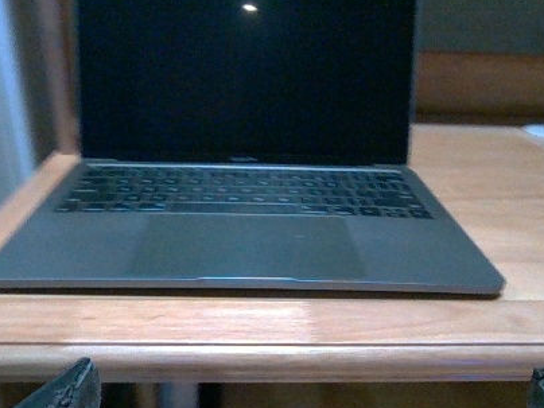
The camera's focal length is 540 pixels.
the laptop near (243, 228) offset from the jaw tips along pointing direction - 10.1 inches
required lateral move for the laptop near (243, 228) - left
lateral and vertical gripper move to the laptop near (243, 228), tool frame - left: 1.0 inches and down: 3.6 inches
